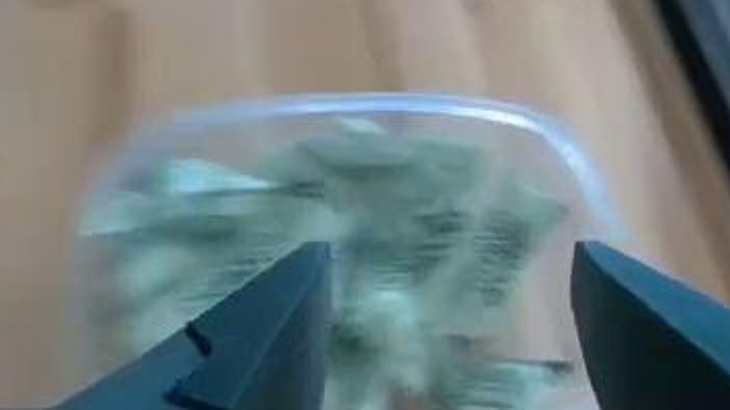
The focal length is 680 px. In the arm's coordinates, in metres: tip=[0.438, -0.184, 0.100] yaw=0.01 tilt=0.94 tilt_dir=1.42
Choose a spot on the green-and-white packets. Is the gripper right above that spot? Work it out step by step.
Green-and-white packets: pixel (367, 238)
Where the gripper would land: (380, 393)
Error right in the picture ≈ -0.007 m
Error up in the picture ≈ 0.039 m
Picture right, in the arm's axes = (cos(yaw), sin(yaw)) = (cos(0.01), sin(0.01)) = (1.000, 0.010)
Picture up, in the arm's axes = (-sin(yaw), cos(yaw)) = (-0.010, 1.000)
Move = error right * picture right + error up * picture up = -0.007 * (1.000, 0.010) + 0.039 * (-0.010, 1.000) = (-0.007, 0.039) m
Goal = tip + move = (0.438, -0.184) + (-0.007, 0.039) = (0.431, -0.145) m
Length of the move = sqrt((-0.007)^2 + 0.039^2) = 0.040 m
Lined up (within 0.02 m)? 0.040 >= 0.02, so no
